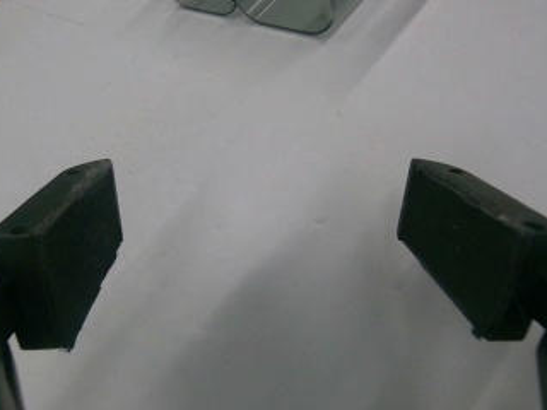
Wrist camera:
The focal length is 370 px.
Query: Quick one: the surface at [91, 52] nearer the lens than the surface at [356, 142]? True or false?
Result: False.
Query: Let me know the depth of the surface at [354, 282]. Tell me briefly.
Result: Close to 11.3 centimetres.
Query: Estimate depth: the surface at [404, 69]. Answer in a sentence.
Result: It's 15.0 centimetres away.
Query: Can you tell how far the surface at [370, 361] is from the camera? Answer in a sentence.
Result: It's 10.2 centimetres away.
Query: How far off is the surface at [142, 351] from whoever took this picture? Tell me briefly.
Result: 11.9 centimetres or so.
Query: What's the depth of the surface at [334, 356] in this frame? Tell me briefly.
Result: Somewhere near 10.5 centimetres.
